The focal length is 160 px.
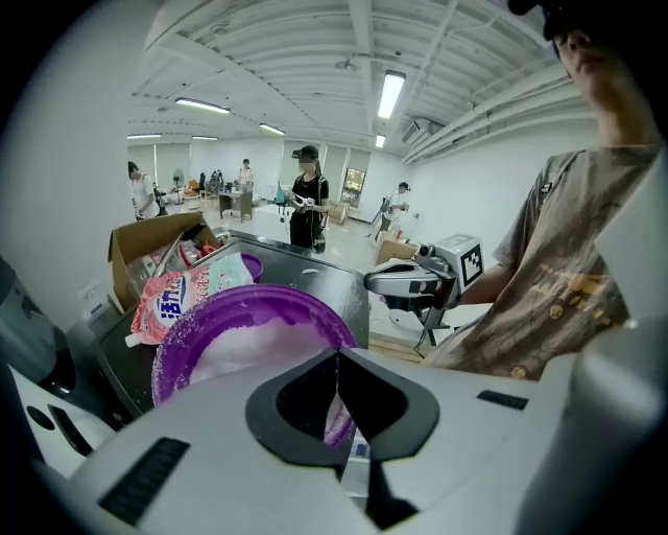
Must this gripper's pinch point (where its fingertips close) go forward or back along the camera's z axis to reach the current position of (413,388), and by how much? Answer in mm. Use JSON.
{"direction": "back", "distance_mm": 58}

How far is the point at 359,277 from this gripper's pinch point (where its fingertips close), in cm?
43.4

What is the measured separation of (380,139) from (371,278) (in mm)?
4262

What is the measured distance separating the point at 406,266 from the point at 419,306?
0.225 feet

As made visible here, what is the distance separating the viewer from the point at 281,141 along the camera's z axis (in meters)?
3.984

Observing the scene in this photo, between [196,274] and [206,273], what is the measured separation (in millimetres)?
22

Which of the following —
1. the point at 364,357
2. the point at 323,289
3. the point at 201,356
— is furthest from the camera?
the point at 323,289

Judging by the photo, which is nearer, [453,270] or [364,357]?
[364,357]

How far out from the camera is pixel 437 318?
0.827 ft

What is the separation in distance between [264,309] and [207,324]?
2.62 inches

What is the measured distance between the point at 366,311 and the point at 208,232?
99.1 cm

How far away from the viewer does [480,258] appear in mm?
203

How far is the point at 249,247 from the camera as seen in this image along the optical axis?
562mm

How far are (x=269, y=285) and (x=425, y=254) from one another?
0.245m

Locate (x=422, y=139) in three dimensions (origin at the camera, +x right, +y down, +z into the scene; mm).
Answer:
(1716, -2548, 2288)

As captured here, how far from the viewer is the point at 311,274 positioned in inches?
19.49

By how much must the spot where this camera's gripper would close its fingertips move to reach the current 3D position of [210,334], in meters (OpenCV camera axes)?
(-0.143, 0.017, 0.030)

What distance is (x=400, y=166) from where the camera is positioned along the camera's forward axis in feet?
13.099

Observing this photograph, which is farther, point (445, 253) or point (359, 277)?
point (359, 277)

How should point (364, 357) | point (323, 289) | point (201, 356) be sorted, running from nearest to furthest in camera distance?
point (364, 357) < point (201, 356) < point (323, 289)

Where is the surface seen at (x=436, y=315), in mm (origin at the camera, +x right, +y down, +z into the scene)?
(186, 80, 250)

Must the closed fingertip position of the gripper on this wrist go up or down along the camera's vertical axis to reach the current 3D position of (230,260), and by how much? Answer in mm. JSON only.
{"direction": "up", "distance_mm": 77}

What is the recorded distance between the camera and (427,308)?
24.0 cm

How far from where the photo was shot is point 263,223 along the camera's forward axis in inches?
127.36

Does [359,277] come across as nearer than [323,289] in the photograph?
No

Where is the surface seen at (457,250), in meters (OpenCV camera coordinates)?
(0.188, -0.031, 0.202)

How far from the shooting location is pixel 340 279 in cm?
50.2
